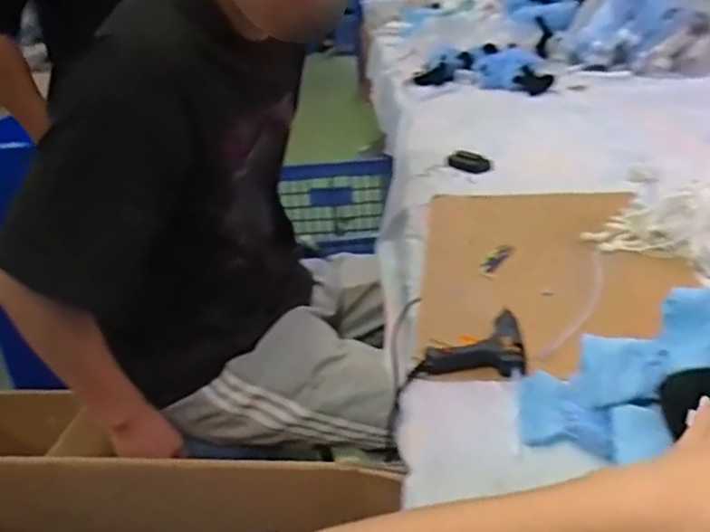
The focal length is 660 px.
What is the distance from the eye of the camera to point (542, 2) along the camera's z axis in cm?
231.9

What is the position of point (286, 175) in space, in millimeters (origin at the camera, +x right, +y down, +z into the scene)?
(-235, -313, 2277)

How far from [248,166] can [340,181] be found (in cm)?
150.1

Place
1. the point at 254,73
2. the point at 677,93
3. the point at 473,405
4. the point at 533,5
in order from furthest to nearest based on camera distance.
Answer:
the point at 533,5
the point at 677,93
the point at 254,73
the point at 473,405

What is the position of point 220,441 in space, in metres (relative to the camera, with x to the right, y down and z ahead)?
(-0.190, 0.249, 0.937)

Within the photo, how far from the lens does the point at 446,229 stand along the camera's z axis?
1066 mm

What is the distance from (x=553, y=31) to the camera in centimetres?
219.6

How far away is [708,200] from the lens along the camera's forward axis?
2.898 feet

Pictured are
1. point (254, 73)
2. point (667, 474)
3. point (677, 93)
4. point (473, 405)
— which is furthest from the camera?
point (677, 93)

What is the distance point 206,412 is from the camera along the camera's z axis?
2.934ft

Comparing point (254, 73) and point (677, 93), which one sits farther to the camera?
point (677, 93)

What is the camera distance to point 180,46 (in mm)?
833

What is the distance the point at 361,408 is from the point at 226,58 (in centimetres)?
46.2

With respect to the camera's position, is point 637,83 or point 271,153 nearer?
point 271,153

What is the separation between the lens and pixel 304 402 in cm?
86.8

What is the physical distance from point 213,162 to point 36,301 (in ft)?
0.993

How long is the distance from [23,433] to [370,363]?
0.890m

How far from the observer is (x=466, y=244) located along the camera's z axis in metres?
1.074

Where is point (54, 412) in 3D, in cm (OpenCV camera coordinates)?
(-61.6, 30.0, 136.0)

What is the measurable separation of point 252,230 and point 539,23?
1661 millimetres

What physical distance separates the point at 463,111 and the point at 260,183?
0.989 metres

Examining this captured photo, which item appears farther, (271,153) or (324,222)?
(324,222)

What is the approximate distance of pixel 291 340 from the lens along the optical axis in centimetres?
91.3
